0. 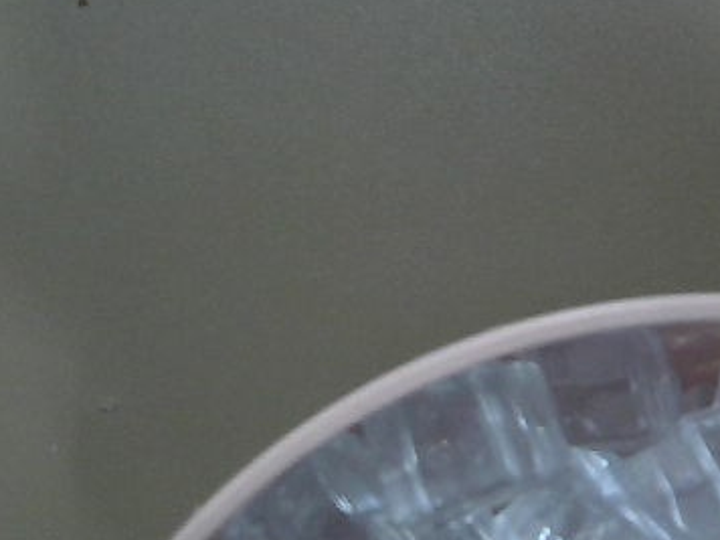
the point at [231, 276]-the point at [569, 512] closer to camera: The point at [569, 512].
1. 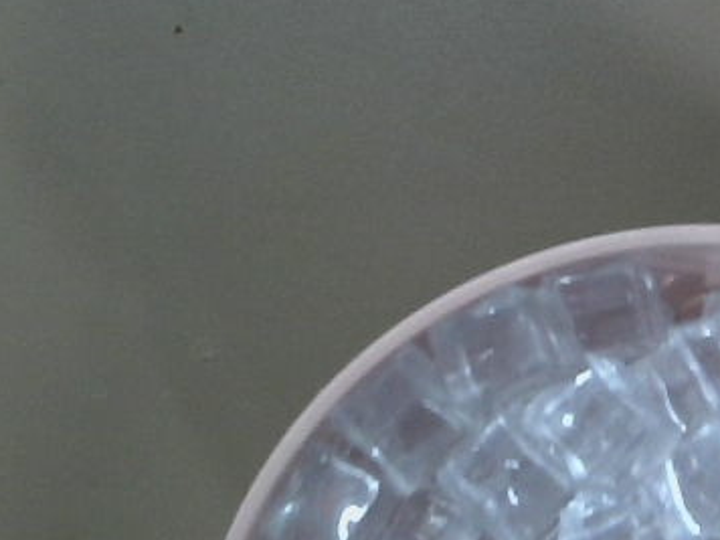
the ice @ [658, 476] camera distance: 20.0 centimeters.
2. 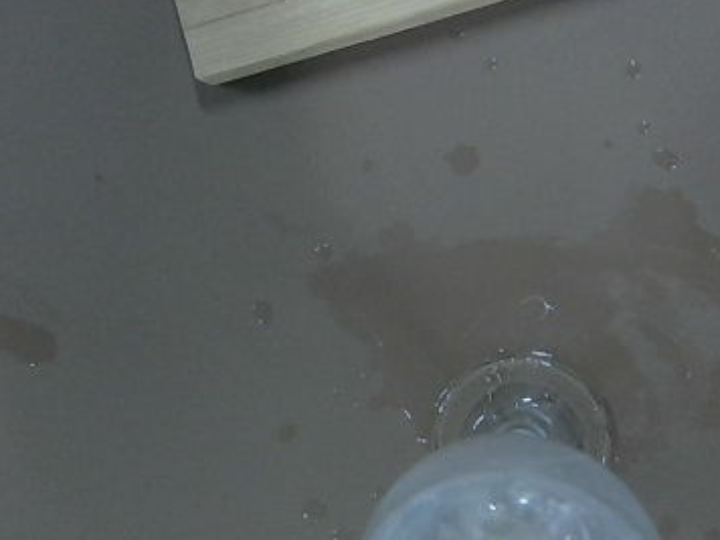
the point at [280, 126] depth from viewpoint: 37.1 centimeters.
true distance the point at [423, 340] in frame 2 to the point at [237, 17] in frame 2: 14.3 centimeters.
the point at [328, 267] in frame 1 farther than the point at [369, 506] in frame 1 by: 7.3 centimeters.
